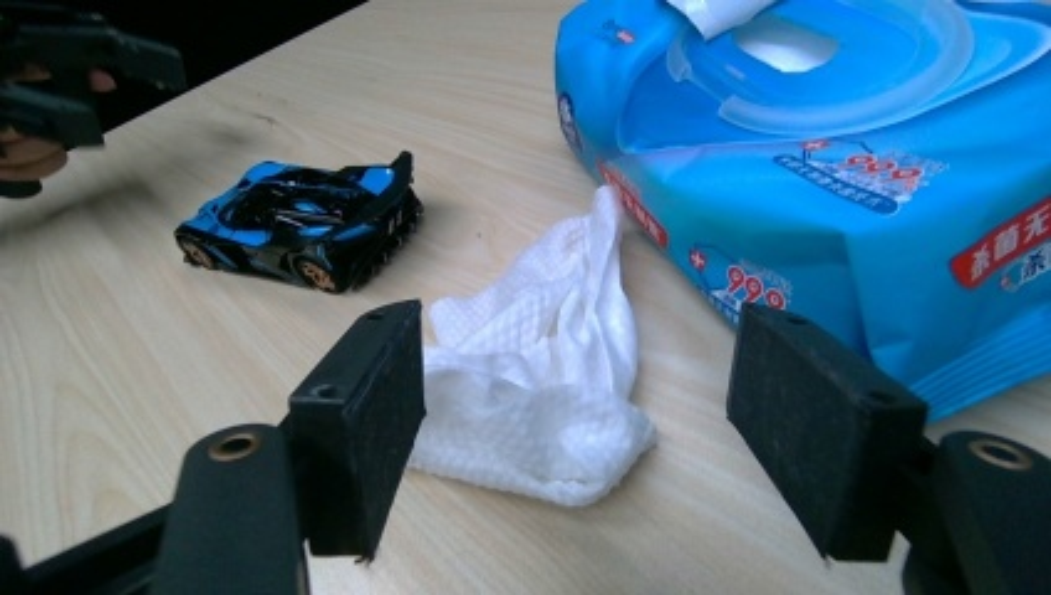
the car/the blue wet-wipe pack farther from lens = The car.
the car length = 4.9 inches.
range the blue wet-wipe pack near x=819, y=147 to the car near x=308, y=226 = 7.9 inches.
